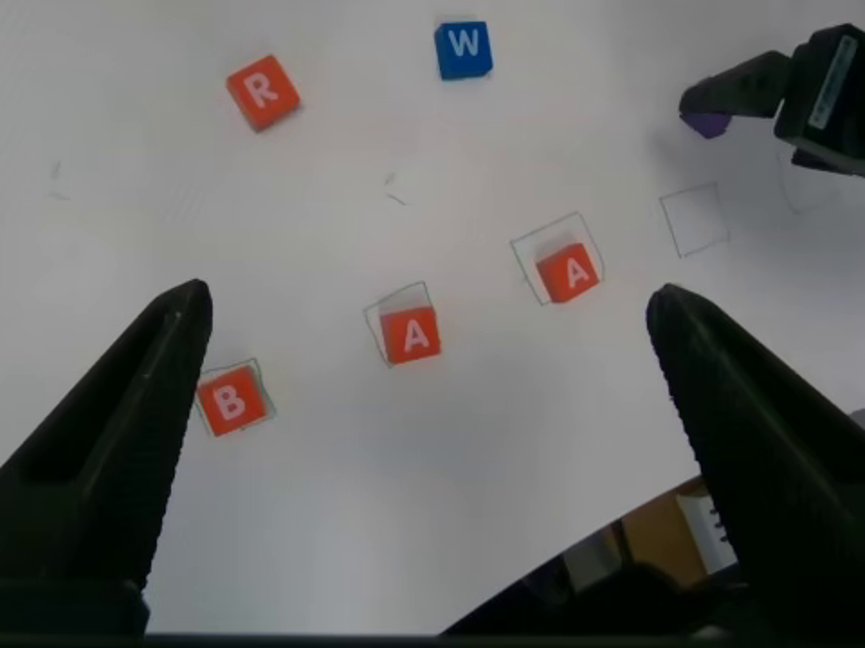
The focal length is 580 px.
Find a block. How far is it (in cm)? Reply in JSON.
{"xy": [260, 87], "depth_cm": 31.8}
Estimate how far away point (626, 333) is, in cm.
40.2
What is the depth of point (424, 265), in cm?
36.2
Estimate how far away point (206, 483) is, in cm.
32.7
